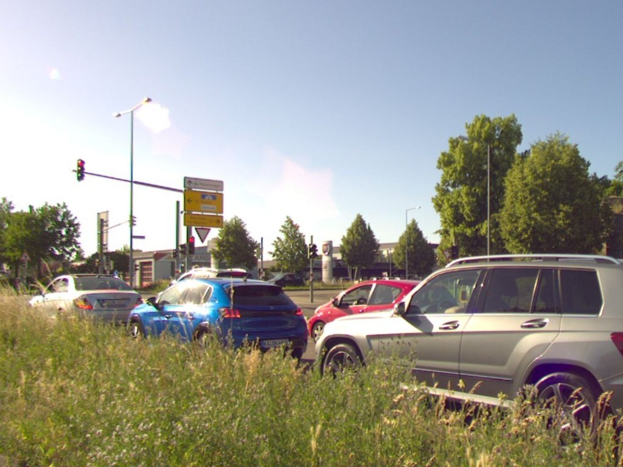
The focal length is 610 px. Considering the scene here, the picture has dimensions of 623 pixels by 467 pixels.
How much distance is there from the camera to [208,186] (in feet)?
98.5

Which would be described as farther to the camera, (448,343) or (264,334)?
(264,334)

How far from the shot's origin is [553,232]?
2495cm

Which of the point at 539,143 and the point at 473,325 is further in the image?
the point at 539,143

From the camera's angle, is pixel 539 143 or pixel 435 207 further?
pixel 435 207

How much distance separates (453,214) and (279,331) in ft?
112

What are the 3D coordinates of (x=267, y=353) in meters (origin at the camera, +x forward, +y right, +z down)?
(9.33, -0.65, 1.78)

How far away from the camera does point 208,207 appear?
29.9 m

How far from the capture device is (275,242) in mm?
79012

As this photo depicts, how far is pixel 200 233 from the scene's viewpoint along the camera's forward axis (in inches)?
1168

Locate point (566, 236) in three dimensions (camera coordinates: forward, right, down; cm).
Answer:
(2473, 1082, 11)

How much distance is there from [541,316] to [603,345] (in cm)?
67

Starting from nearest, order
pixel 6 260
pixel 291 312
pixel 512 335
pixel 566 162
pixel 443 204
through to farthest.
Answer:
pixel 512 335
pixel 291 312
pixel 566 162
pixel 443 204
pixel 6 260

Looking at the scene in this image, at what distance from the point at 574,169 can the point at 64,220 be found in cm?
6644

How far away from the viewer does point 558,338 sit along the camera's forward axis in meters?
4.76

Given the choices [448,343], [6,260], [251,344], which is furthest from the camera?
[6,260]

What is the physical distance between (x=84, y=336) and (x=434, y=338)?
195 inches

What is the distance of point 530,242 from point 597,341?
21.8m

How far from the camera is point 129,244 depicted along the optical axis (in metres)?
41.3

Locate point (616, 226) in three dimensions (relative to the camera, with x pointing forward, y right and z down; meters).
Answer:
(27.52, 14.51, -0.35)

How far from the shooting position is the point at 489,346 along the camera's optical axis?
5240mm

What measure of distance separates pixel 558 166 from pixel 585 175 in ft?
8.19

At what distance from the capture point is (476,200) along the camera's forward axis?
41.1 meters
